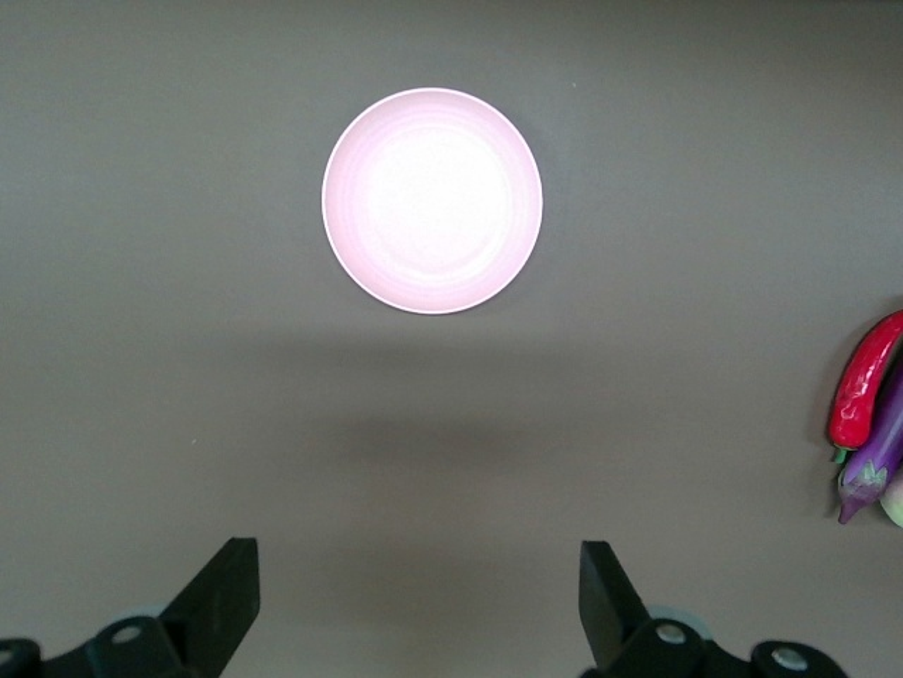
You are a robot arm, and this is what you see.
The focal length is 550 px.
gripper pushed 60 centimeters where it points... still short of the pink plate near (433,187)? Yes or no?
No
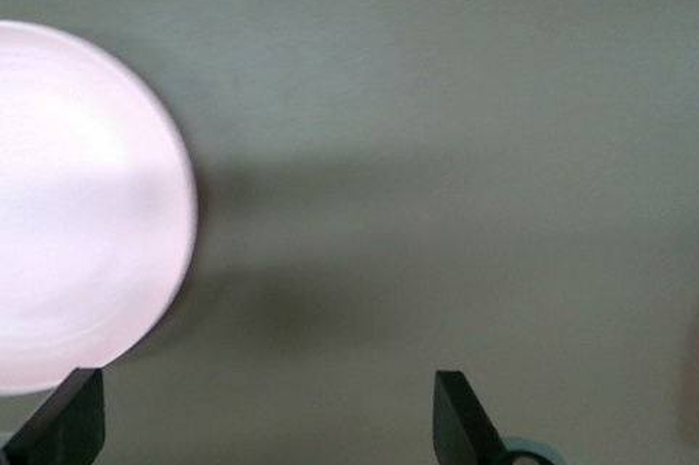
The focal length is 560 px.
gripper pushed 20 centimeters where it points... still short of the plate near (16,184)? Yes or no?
No
